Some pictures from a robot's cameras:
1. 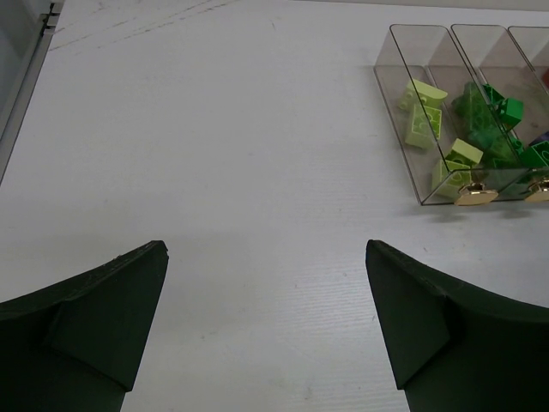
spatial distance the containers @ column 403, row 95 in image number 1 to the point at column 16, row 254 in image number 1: 16.8 inches
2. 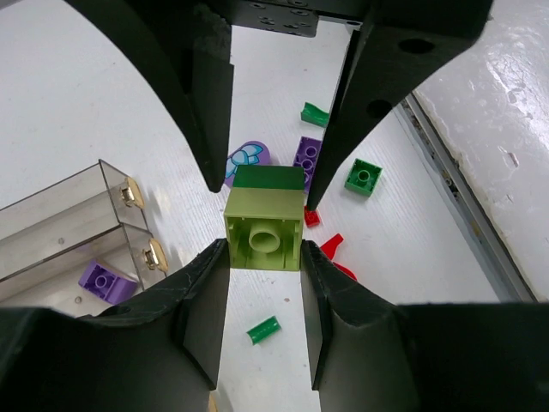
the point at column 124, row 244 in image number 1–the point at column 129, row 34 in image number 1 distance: 12.1 inches
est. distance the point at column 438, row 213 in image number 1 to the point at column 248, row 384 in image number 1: 10.0 inches
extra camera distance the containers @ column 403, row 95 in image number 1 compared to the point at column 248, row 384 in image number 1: 4.8 inches
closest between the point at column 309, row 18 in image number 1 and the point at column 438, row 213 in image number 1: the point at column 438, row 213 in image number 1
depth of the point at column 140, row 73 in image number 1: 16.3 inches
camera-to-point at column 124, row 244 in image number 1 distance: 12.2 inches
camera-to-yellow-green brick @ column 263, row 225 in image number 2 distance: 5.4 inches
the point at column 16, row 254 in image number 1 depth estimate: 11.7 inches
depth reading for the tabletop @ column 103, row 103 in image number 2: 17.9 inches
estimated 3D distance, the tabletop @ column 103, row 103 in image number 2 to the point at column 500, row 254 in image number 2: 20.7 inches
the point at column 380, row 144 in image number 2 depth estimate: 15.7 inches
